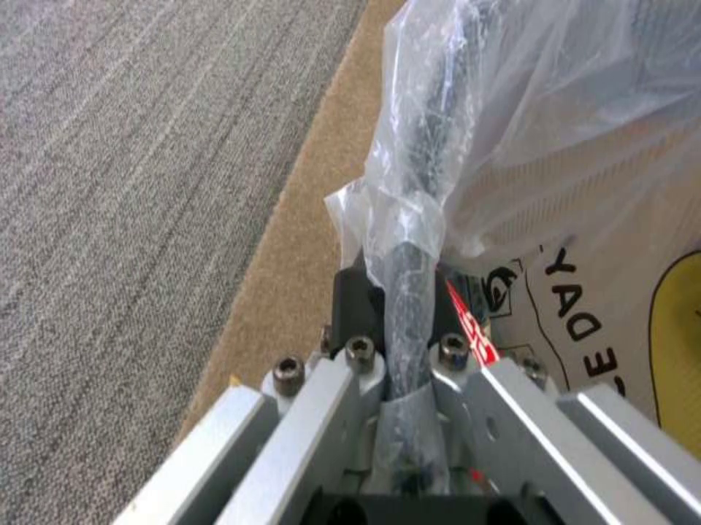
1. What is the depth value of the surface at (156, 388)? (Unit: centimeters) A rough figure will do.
35 centimeters
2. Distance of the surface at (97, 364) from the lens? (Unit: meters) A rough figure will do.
0.35 meters
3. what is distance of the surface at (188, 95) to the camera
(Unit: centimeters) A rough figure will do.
50 centimeters
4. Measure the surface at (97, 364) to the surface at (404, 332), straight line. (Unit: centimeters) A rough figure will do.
36 centimeters
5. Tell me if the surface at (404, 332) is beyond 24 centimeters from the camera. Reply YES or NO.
NO
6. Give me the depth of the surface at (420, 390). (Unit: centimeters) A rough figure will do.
10 centimeters
